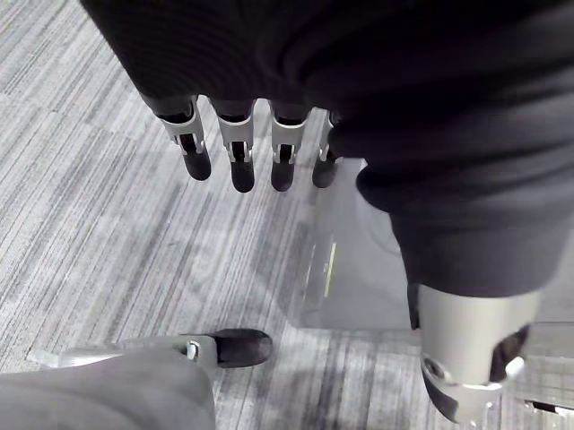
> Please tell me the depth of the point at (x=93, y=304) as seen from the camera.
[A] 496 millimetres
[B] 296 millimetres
A
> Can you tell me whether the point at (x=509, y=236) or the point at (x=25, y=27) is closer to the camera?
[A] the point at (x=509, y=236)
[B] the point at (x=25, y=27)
A
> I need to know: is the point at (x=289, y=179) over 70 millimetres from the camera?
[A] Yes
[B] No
A
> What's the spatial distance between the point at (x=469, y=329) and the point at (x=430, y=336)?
12 millimetres.
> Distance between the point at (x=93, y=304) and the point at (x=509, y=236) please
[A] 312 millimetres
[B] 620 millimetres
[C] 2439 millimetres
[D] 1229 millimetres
B
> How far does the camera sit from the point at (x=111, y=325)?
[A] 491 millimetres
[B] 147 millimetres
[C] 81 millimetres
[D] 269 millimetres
A
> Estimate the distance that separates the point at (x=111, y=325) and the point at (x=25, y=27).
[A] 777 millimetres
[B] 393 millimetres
A
